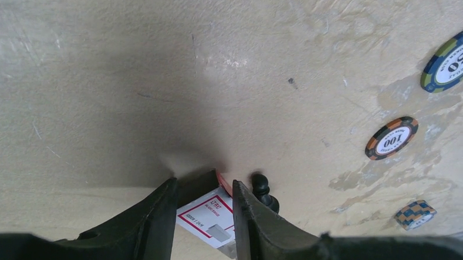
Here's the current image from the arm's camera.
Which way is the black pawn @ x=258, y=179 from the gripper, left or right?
To grasp the black pawn @ x=258, y=179, the jaws have to slide right.

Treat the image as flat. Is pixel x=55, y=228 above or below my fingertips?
Pixel x=55, y=228 appears below the fingertips in the image.

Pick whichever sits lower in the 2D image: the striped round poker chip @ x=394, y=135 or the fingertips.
The fingertips are lower in the 2D image.

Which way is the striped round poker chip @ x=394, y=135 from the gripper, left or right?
To grasp the striped round poker chip @ x=394, y=135, the jaws have to slide right.

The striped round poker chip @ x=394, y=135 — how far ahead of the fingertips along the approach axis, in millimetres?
Along the gripper's pointing direction, the striped round poker chip @ x=394, y=135 lies ahead of the fingertips by 42 millimetres.

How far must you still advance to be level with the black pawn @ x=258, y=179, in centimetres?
Projected onto the approach axis, the distance from the fingertips to the black pawn @ x=258, y=179 comes to 1.1 centimetres.

